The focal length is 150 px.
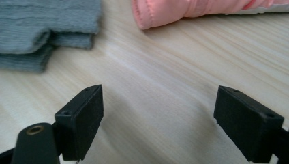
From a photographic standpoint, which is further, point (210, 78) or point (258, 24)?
point (258, 24)

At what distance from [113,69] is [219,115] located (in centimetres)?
8.5

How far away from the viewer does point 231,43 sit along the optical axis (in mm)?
135

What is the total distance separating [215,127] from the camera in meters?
0.104

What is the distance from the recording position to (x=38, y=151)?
0.150ft

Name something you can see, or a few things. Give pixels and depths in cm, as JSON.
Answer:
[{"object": "grey glove", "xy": [30, 31], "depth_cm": 11.8}]

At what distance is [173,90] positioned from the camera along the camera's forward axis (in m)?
0.116

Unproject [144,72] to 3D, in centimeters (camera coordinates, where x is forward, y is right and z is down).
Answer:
(12.3, 0.0, -0.8)

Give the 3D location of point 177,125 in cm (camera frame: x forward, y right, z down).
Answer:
(10.5, 2.4, 3.0)

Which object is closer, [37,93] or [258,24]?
[37,93]

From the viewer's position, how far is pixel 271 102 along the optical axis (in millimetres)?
112

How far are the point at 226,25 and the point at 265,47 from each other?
0.131ft

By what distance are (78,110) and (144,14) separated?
88mm

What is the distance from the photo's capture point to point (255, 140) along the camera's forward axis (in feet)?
0.204

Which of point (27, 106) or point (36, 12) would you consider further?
point (36, 12)

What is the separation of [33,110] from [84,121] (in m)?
0.070

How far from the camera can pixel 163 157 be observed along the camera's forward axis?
0.096 meters

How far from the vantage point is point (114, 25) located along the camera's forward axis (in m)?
0.145
